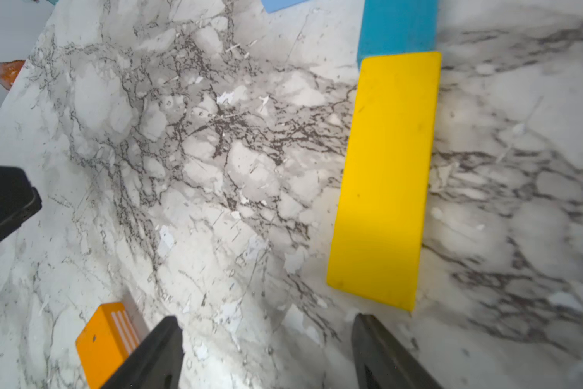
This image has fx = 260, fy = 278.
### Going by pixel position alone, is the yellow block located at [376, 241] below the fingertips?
no

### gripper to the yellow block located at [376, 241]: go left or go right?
right

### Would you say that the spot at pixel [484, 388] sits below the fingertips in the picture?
yes

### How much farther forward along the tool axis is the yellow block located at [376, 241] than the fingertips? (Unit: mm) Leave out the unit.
12

